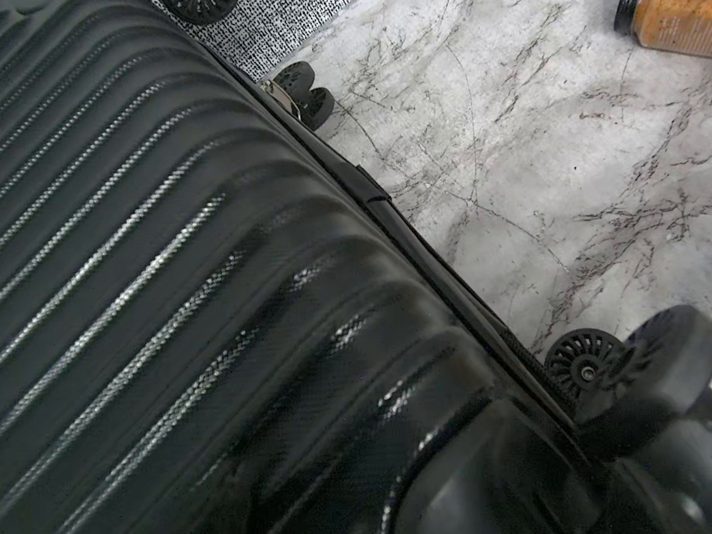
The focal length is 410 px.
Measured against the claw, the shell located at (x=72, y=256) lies left.
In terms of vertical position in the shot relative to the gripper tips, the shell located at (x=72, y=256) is further up.
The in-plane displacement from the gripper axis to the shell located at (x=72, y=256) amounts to 107 mm to the left and 28 mm up.
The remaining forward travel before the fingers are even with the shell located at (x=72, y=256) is 51 mm.
